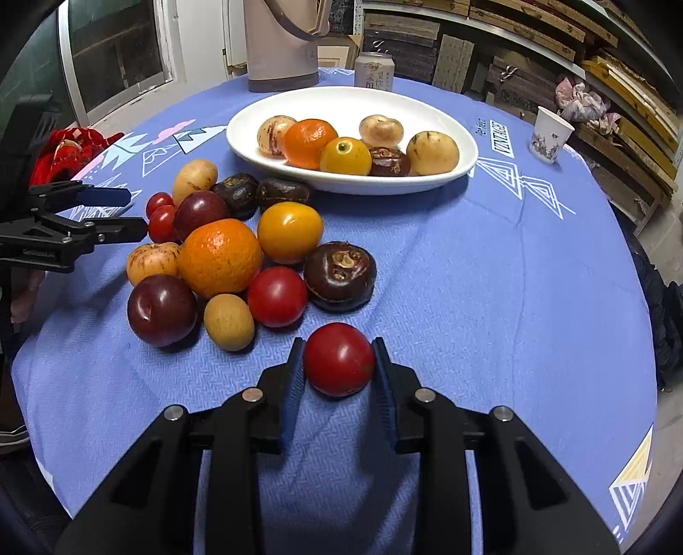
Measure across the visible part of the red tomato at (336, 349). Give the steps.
Physical span: about 3.3 cm
Endpoints: (332, 322), (344, 397)
Span in pixels = sqrt((344 - 332)^2 + (397 - 322)^2) = 76 px
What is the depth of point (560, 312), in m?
0.142
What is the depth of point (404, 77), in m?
1.034
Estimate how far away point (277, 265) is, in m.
0.157
